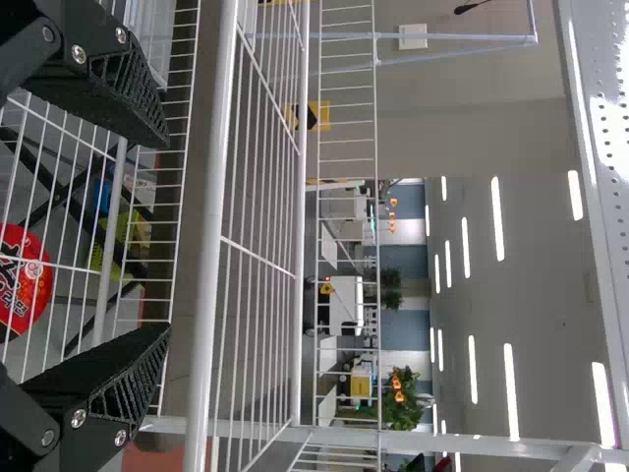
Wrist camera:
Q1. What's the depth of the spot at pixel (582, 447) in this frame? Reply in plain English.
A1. The camera's distance to the spot at pixel (582, 447) comes out to 401 mm.

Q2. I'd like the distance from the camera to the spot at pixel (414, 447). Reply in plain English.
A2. The distance from the camera to the spot at pixel (414, 447) is 417 mm.

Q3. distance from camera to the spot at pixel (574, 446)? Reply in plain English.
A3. The camera is separated from the spot at pixel (574, 446) by 403 mm.

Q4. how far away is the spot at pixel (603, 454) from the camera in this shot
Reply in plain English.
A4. As far as I can tell, the spot at pixel (603, 454) is 395 mm from the camera.

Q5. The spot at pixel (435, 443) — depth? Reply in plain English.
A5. The spot at pixel (435, 443) has a depth from the camera of 419 mm.

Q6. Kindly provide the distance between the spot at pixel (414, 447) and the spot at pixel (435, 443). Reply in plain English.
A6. Measured point to point, the spot at pixel (414, 447) and the spot at pixel (435, 443) are 24 mm apart.

